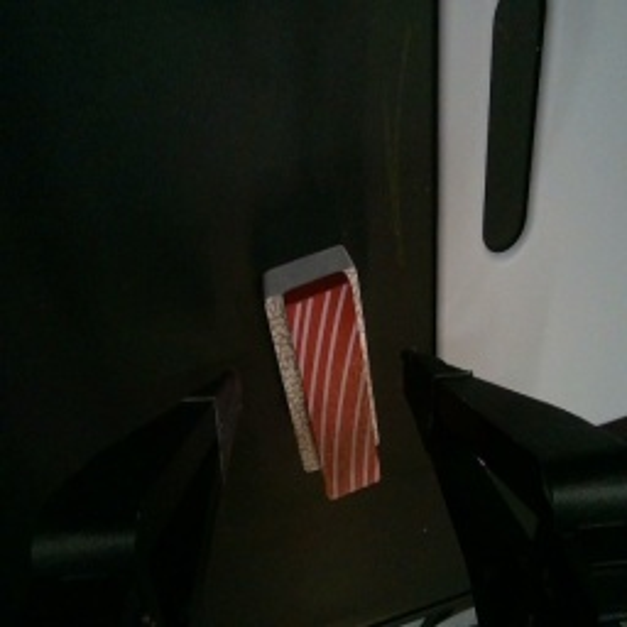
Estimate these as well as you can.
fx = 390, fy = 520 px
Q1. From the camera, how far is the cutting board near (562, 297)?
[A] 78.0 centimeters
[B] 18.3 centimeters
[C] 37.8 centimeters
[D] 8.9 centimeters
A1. B

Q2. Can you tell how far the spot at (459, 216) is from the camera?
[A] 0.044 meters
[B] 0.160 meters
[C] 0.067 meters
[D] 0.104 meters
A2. B

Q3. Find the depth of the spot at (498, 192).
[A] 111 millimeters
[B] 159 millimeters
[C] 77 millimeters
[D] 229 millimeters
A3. B

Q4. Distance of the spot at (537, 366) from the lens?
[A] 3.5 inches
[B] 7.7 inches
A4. B

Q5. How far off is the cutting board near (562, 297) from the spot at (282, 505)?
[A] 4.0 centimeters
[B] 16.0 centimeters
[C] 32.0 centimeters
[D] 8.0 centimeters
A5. B

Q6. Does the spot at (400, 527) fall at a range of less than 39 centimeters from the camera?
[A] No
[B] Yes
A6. B

